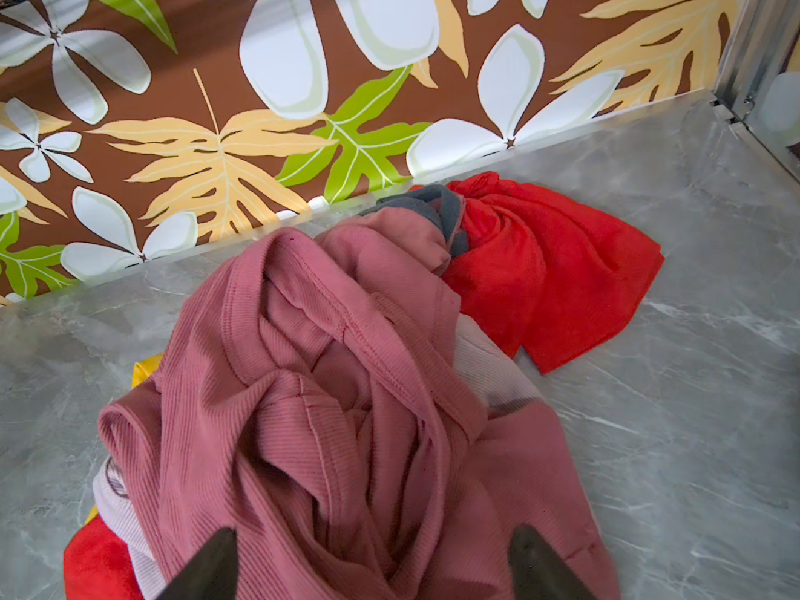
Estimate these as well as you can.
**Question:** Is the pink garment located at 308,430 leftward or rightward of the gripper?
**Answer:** left

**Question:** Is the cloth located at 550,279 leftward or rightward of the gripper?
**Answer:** right

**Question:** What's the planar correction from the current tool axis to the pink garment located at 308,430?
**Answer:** 2 cm left, 3 cm down

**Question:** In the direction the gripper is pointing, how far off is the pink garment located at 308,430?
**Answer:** 7 cm

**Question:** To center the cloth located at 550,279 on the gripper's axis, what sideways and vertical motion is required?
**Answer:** 15 cm right, 3 cm down

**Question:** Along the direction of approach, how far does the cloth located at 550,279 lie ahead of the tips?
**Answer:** 24 cm

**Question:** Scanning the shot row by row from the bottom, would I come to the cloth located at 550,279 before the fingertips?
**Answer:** no

